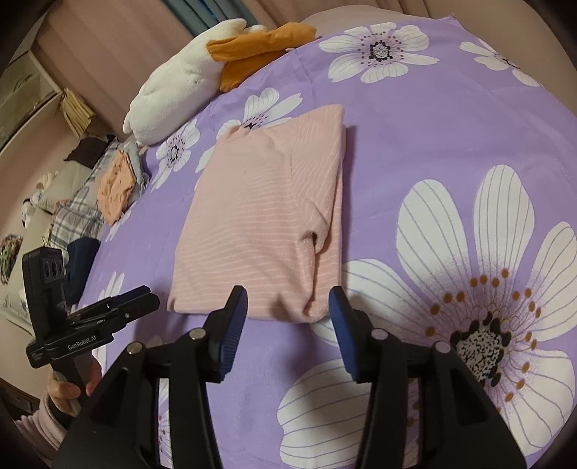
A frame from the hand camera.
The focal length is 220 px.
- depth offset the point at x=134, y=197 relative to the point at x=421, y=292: 49.3 cm
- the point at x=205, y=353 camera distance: 7.1 cm
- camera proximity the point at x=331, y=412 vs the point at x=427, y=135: The point at x=331, y=412
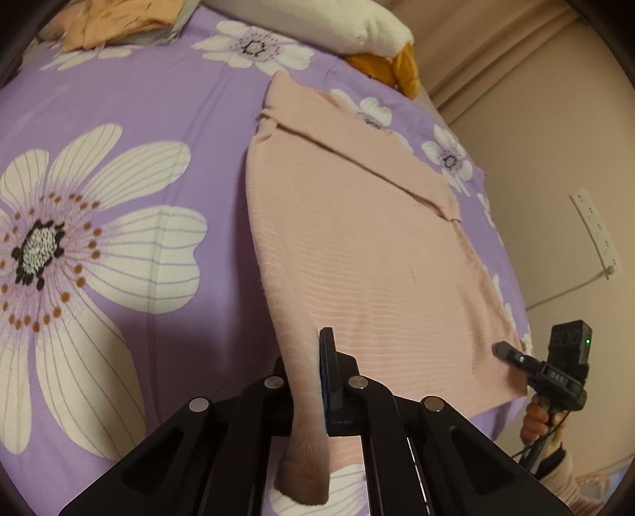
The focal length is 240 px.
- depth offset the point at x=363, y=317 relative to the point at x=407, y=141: -31.1 cm
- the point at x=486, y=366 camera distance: 22.4 cm
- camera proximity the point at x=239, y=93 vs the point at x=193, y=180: The point at x=193, y=180
